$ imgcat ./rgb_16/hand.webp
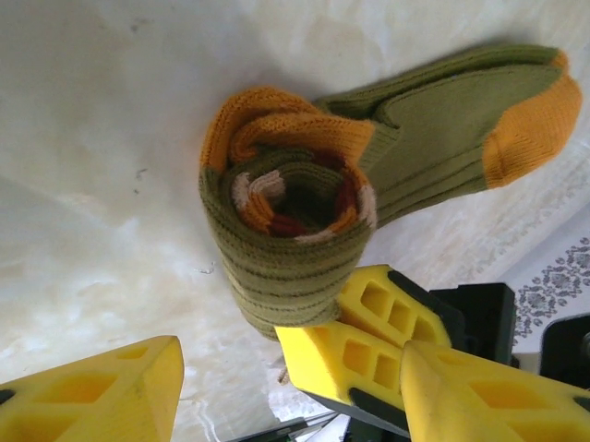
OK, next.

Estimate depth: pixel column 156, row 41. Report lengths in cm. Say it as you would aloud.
eight centimetres

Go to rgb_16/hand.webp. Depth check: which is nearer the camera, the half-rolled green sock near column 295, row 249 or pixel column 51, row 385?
pixel column 51, row 385

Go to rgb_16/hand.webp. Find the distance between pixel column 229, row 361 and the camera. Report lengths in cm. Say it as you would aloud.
twenty-two centimetres

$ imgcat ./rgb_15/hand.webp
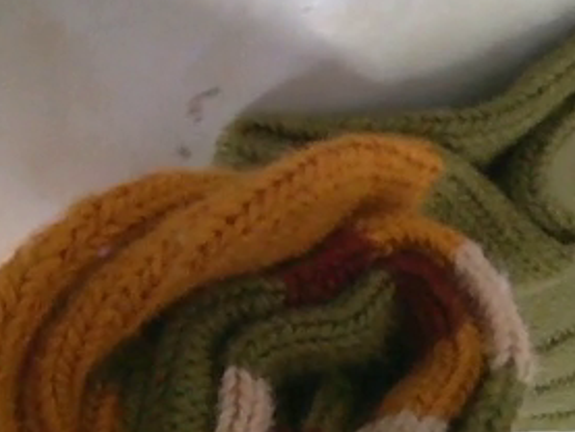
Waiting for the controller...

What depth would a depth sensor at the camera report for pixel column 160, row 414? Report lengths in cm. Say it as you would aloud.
seven centimetres

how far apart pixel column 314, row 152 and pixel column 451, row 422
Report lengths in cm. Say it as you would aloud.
three centimetres

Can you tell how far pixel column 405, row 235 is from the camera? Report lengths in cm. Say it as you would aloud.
eight centimetres

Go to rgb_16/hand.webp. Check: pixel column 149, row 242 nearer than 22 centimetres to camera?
yes

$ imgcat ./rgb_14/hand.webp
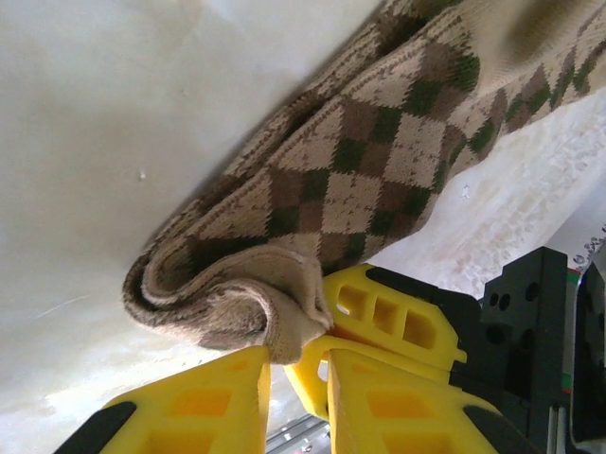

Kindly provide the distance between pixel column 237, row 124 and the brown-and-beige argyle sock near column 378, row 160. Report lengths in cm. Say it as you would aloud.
five centimetres

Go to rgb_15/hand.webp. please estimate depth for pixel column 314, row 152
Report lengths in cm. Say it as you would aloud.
seven centimetres

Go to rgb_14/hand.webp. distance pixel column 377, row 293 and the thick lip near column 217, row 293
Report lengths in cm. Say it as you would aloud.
six centimetres

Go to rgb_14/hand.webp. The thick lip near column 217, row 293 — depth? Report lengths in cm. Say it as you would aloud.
nine centimetres

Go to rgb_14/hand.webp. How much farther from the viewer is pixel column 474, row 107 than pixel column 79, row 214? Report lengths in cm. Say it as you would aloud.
five centimetres

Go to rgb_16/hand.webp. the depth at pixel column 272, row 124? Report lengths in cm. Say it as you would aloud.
ten centimetres

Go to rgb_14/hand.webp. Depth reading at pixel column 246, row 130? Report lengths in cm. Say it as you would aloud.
nine centimetres

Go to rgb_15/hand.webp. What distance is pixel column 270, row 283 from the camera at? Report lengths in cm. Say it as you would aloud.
seven centimetres

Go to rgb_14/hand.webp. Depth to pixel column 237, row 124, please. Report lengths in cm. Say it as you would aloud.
nine centimetres

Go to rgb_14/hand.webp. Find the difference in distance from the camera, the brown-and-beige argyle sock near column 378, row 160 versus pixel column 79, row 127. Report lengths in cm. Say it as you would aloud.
five centimetres

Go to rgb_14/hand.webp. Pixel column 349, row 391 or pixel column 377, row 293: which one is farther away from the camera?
pixel column 377, row 293

